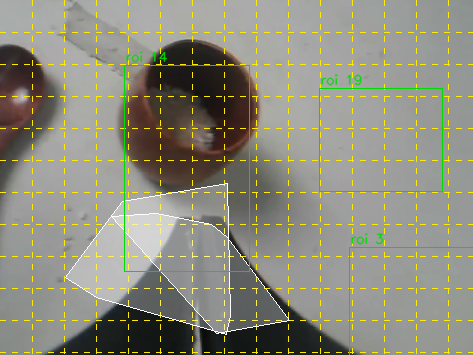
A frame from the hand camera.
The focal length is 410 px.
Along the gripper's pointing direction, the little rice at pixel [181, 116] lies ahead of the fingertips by 15 cm.
